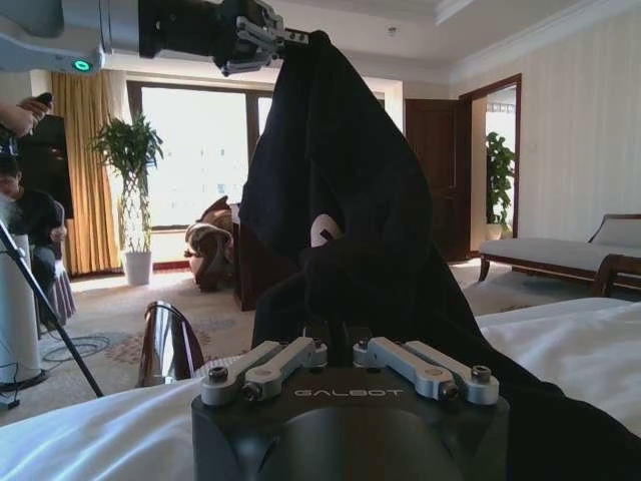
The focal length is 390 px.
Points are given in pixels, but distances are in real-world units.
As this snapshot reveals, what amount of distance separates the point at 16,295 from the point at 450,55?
4673mm

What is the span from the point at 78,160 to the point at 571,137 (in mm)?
4804

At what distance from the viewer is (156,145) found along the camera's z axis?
3.93 meters

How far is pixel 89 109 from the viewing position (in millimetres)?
4069

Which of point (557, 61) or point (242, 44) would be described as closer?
point (242, 44)

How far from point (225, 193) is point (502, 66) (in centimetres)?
344.9

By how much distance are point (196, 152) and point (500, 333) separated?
4.64 metres

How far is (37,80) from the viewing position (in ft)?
12.27

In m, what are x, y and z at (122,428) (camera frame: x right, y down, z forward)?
(-0.166, 0.159, 0.333)

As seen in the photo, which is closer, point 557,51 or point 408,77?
point 557,51

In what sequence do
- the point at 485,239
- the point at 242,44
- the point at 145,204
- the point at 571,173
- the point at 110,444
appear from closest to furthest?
the point at 110,444, the point at 242,44, the point at 571,173, the point at 145,204, the point at 485,239

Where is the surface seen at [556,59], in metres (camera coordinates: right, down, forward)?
(2.242, -1.711, 3.628)

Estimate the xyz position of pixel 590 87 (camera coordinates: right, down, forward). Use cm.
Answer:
(237.2, -134.3, 336.2)

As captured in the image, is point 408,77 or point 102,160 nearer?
point 102,160

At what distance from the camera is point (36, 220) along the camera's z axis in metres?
2.44

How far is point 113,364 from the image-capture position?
2002 mm

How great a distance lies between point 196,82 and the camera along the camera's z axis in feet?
15.21

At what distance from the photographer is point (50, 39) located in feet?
0.99

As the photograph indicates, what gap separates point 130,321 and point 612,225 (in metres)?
3.79

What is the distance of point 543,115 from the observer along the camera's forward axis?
3784mm

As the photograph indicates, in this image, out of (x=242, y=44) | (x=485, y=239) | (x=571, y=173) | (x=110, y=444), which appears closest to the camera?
(x=110, y=444)

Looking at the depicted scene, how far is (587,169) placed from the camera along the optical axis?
342.4 cm

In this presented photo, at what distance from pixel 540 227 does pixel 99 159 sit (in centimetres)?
458.1
